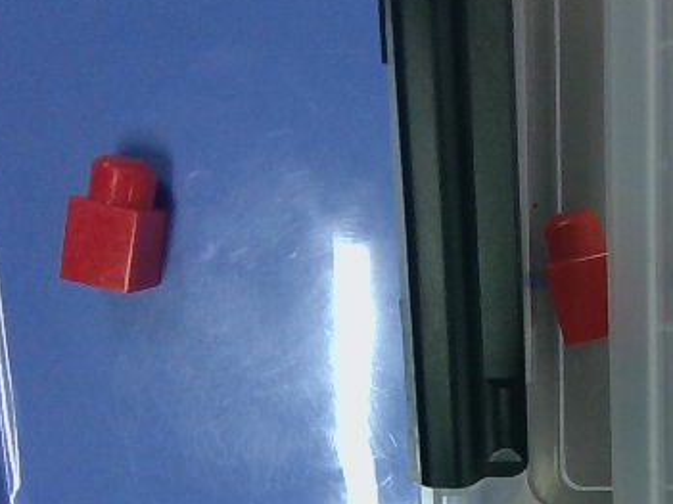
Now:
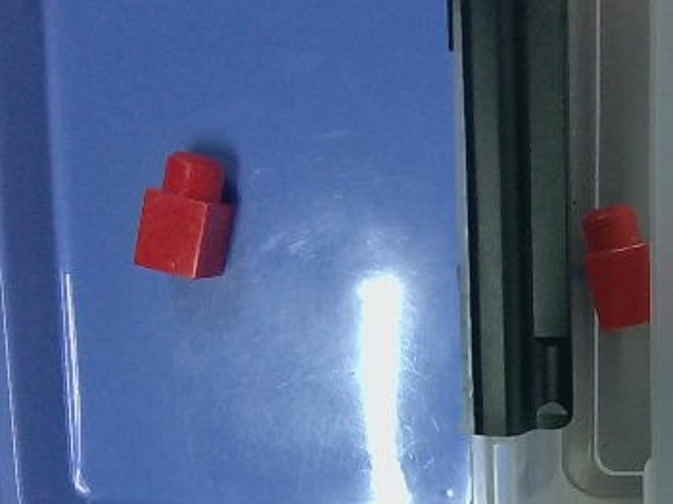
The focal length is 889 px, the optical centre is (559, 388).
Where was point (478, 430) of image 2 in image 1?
[425, 479]
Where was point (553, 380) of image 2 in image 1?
[505, 424]
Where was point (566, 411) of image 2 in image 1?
[520, 456]
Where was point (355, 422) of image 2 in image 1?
[308, 439]
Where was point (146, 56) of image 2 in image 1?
[68, 49]
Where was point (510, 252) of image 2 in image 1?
[454, 287]
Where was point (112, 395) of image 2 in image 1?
[47, 414]
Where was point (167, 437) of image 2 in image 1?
[108, 457]
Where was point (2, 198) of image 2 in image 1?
out of view
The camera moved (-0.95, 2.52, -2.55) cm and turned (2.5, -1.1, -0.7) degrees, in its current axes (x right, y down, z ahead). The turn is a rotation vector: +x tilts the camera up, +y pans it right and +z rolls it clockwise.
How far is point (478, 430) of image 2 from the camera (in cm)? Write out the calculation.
Match in image 1: (425, 479)
Lens distortion: small
Corrected for the turn = (425, 479) rotated by (-2.5, 1.1, 0.7) degrees = (440, 517)
Shift in y = 517 − 430 = 87 px
Pixels from centre = 517 − 388 = 129 px
Depth = (focal length × move down − pixels from centre × move ahead) ÷ shift = (889 × 2.52 − 129 × (-2.55)) ÷ 87 = (2240.28 − (-328.95)) ÷ 87 = 2569.23 ÷ 87 = 29.5 cm
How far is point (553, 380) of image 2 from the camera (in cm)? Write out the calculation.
Match in image 1: (505, 424)
Lens distortion: small
Corrected for the turn = (505, 424) rotated by (-2.5, 1.1, 0.7) degrees = (521, 462)
Shift in y = 462 − 380 = 82 px
Pixels from centre = 462 − 388 = 74 px
Depth = (focal length × move down − pixels from centre × move ahead) ÷ shift = (889 × 2.52 − 74 × (-2.55)) ÷ 82 = (2240.28 − (-188.7)) ÷ 82 = 2428.98 ÷ 82 = 29.6 cm
